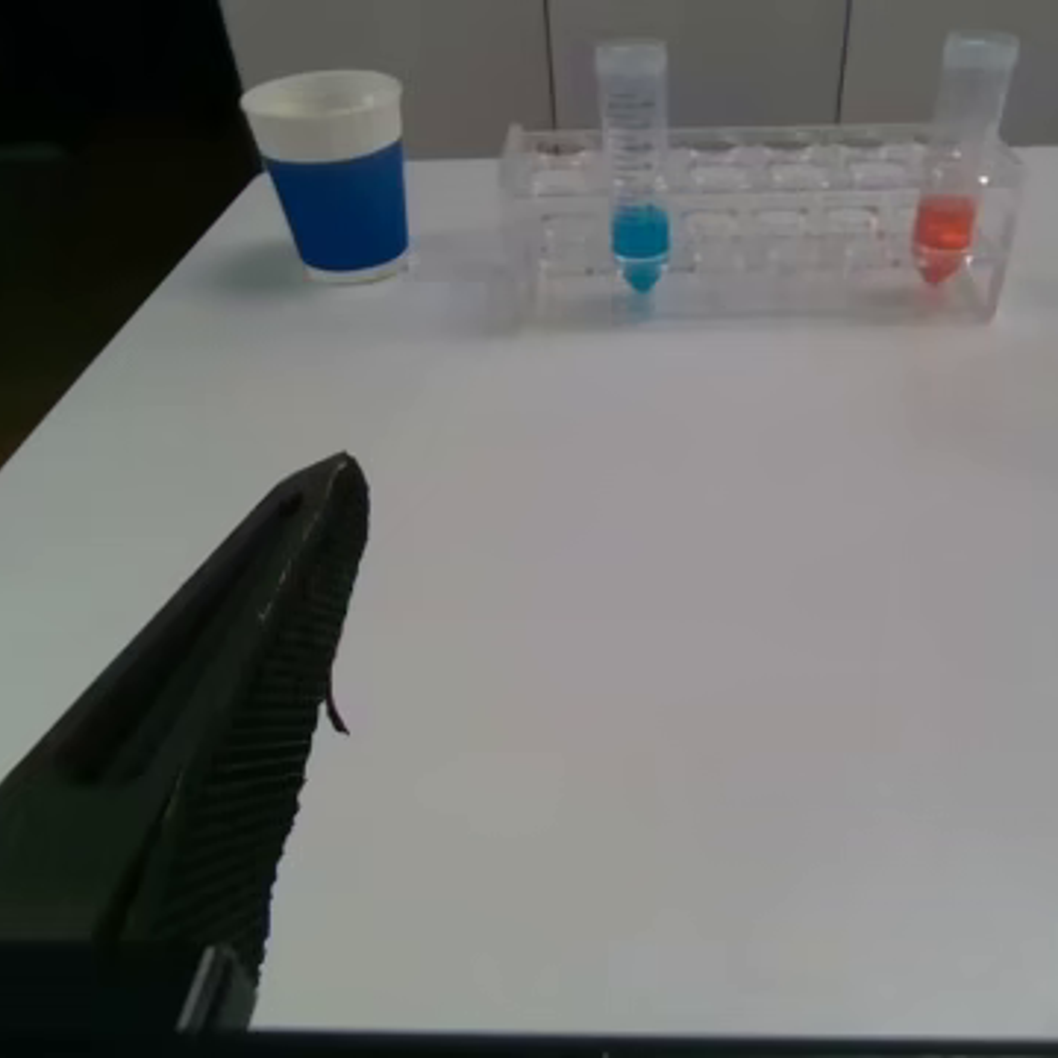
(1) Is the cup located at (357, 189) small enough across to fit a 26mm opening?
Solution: No
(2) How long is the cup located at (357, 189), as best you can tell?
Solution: Roughly 10.7cm
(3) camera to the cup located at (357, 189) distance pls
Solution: Roughly 47.4cm
